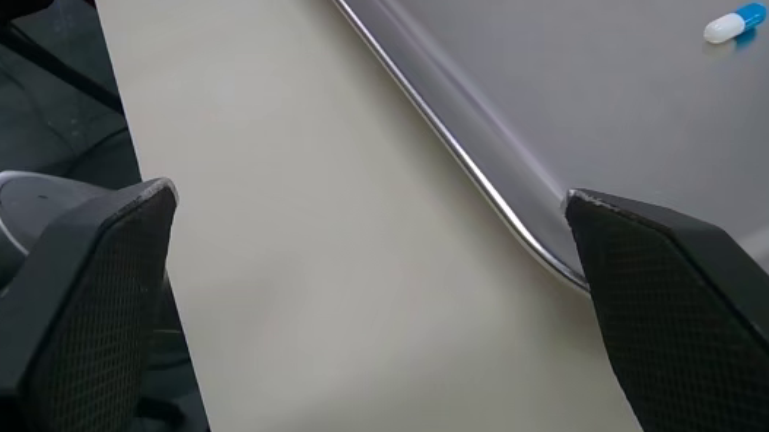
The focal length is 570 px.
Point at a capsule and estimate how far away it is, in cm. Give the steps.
Pixel: (731, 25)
Endpoints: (706, 37), (765, 9)
Apparent size = √((765 − 706)² + (37 − 9)²) = 65 px
Real size ≈ 1.9 cm
Depth = focal length × real size ÷ apparent size = 570 × 1.9 ÷ 65 = 16.7 cm
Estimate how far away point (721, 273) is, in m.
0.067
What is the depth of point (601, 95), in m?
0.170
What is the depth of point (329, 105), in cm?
19.1
